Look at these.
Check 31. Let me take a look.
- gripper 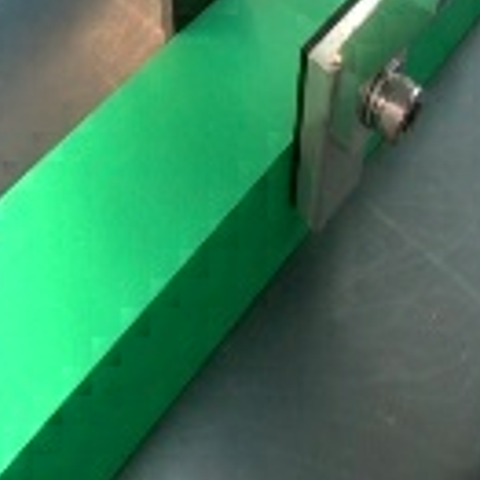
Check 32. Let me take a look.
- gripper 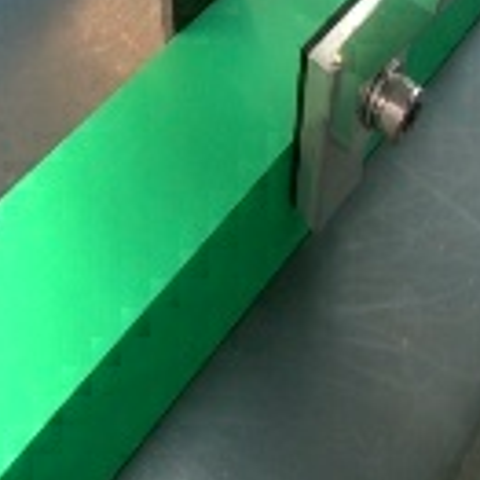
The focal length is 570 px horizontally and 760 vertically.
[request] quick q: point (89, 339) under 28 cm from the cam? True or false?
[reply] true
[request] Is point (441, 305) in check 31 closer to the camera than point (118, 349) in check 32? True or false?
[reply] false
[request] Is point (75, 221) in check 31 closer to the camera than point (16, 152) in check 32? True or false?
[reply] true
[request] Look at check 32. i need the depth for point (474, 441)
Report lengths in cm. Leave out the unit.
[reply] 12.3
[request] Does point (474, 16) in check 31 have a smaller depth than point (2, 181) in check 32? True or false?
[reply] false
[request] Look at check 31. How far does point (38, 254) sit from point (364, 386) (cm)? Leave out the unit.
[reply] 8.0
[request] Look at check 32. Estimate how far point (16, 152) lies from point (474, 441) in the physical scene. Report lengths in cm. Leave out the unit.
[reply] 13.6
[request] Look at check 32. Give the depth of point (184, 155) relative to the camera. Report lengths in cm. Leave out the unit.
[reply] 13.9
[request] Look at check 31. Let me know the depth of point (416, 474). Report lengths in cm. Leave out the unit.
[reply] 12.9
